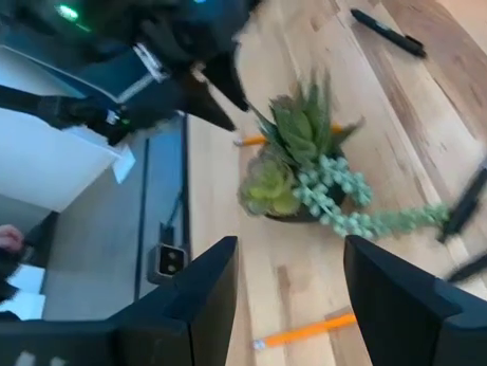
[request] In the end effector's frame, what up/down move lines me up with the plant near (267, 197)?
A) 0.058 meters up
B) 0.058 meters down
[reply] B) 0.058 meters down
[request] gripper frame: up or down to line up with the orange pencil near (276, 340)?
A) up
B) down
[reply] B) down
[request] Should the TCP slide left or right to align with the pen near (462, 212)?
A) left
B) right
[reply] B) right
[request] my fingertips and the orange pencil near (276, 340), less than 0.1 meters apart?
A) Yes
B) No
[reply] B) No
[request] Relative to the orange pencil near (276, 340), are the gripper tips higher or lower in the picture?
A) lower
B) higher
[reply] B) higher
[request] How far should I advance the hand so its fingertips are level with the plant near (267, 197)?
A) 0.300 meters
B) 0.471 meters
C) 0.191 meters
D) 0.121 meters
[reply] C) 0.191 meters
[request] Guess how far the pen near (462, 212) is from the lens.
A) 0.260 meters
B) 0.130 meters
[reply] A) 0.260 meters
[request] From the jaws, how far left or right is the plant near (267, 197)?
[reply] 0.007 meters to the left.
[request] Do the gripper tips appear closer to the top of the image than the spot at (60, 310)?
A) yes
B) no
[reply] A) yes
